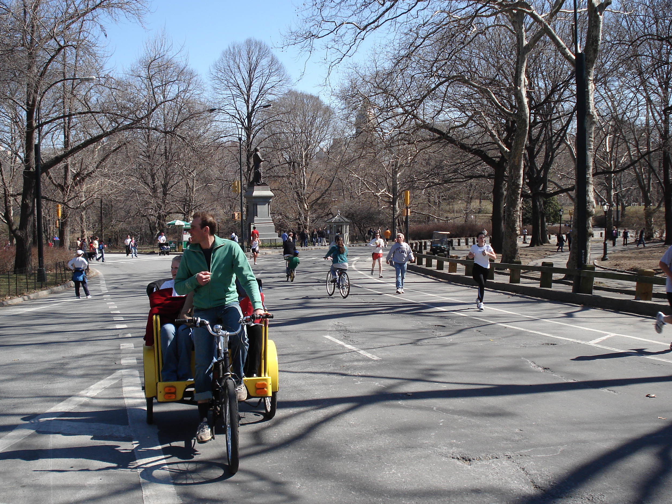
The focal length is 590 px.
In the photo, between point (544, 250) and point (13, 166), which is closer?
point (13, 166)

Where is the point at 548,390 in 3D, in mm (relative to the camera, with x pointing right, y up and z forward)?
(2353, -1538, 6496)

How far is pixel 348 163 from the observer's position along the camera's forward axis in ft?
87.3

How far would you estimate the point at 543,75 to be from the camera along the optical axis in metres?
32.1

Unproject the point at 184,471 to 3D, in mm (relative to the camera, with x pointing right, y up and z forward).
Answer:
(-1148, -1660, 4475)

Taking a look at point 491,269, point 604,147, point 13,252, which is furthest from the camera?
point 604,147

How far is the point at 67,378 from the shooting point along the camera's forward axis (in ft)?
24.8

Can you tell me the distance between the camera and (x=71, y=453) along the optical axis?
487 cm

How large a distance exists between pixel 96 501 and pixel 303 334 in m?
6.50

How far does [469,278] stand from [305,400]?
15878 mm

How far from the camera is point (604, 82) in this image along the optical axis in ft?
84.9

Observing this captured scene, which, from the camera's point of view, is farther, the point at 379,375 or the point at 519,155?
the point at 519,155

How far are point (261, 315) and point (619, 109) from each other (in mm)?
46407

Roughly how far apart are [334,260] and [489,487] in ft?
43.0

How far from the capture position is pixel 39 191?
24.1 m

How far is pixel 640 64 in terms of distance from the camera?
2482cm

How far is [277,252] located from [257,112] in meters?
18.4

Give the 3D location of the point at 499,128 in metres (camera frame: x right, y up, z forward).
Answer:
(8.79, 6.66, 31.65)

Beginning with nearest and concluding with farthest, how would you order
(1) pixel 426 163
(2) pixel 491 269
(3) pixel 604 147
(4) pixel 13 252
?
(2) pixel 491 269
(4) pixel 13 252
(1) pixel 426 163
(3) pixel 604 147

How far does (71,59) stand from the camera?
88.1 feet

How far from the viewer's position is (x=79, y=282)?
18409 mm

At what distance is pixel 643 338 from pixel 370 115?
54.7 feet

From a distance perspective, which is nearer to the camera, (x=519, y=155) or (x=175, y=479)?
(x=175, y=479)
